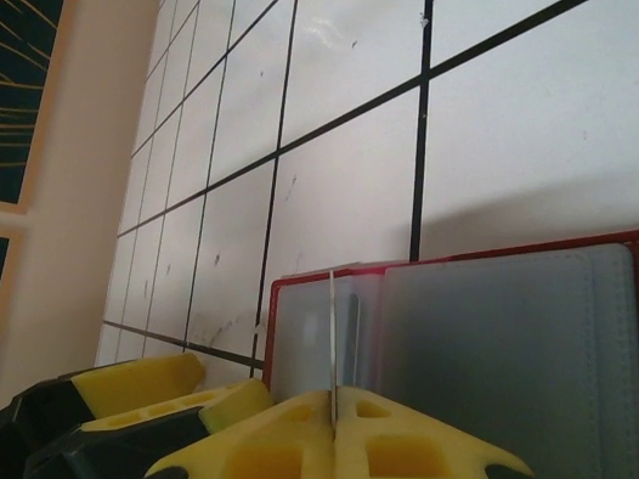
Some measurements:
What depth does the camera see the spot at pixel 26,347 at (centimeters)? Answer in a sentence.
Its depth is about 56.8 cm.
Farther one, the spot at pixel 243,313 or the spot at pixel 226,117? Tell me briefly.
The spot at pixel 226,117, by depth.
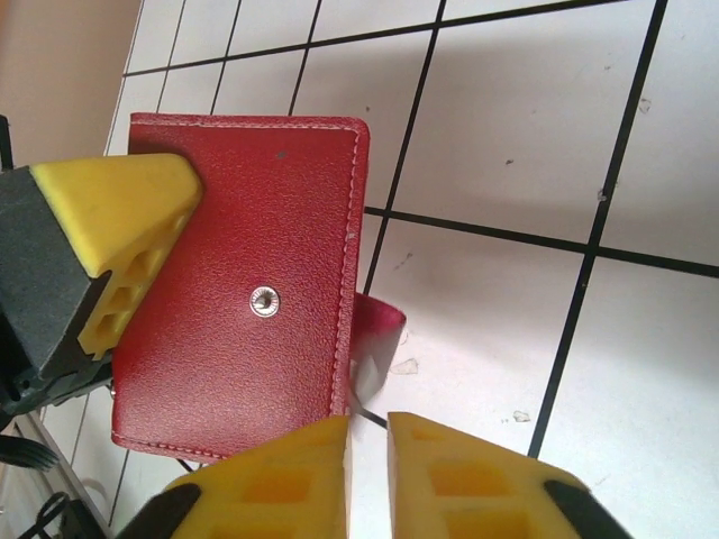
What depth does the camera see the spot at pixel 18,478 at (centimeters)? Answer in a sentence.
Its depth is about 50.9 cm.
